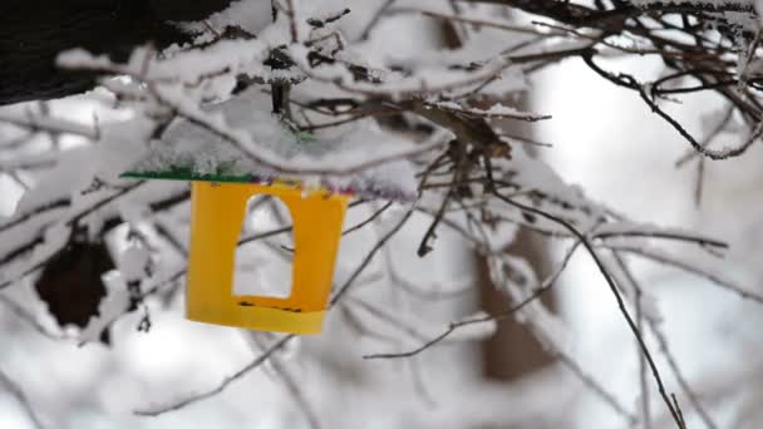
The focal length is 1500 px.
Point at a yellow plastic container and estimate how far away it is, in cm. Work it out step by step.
Location: (222, 251)
Edge pixels: (188, 264), (336, 251)
Apparent size = sqrt((336 - 188)^2 + (264 - 251)^2) = 149 px
Actual size ≈ 14.0 cm
Depth = focal length * actual size / apparent size = 1500 * 14.0 / 149 = 140.9 cm
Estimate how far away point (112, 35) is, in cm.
121.9
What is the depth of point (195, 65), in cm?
102.0
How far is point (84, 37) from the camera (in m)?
1.20
